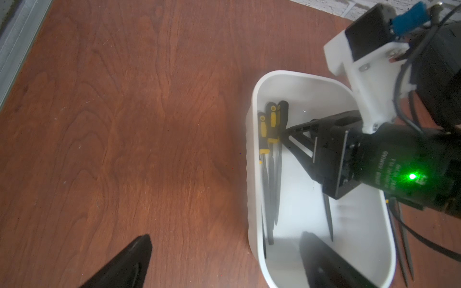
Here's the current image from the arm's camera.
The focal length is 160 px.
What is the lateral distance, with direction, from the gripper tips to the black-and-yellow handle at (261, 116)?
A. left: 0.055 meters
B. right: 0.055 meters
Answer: B.
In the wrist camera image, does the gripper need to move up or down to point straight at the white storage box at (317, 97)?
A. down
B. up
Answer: B.
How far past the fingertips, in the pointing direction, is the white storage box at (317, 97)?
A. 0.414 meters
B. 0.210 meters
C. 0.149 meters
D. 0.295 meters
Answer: B.
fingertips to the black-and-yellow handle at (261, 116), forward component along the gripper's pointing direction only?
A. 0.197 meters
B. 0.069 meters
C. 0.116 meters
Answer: A.
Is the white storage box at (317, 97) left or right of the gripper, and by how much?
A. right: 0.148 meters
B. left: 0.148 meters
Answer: A.
